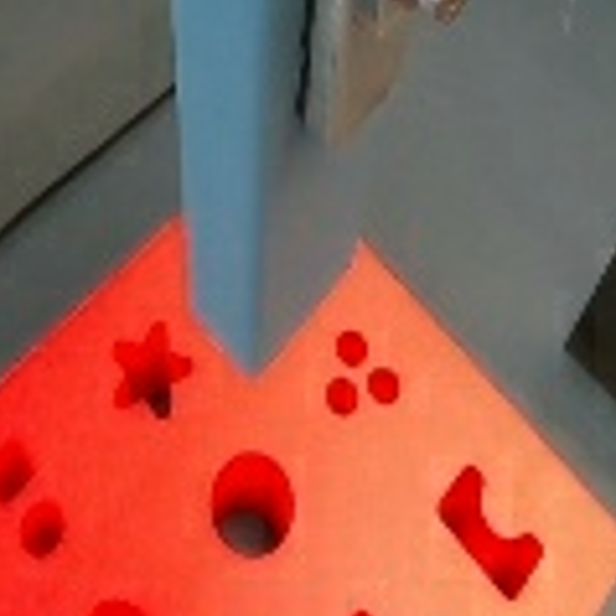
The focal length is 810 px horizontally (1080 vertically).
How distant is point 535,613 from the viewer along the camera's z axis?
0.346m

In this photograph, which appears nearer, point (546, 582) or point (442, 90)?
point (546, 582)

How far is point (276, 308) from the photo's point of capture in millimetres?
190

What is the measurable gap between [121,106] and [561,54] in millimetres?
296

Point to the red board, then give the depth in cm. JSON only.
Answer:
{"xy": [323, 468], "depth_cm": 36.0}

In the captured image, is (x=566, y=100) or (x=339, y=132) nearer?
(x=339, y=132)

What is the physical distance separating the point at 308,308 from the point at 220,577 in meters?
0.157

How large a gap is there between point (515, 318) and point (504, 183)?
0.236 ft

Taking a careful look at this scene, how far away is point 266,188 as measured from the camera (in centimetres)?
15.8

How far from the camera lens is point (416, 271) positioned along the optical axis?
0.468 metres

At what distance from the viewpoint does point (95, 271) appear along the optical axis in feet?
1.456

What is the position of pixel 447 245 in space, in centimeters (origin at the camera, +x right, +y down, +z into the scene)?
(8.0, -2.8, 47.8)

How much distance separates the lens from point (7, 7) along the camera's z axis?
40.5 centimetres

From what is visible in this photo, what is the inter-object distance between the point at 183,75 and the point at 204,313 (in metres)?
0.059

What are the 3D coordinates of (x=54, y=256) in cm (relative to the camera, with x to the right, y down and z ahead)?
(-14.2, -2.2, 44.5)

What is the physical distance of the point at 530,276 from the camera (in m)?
0.477

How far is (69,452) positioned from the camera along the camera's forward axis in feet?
1.143

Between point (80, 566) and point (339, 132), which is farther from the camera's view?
point (80, 566)
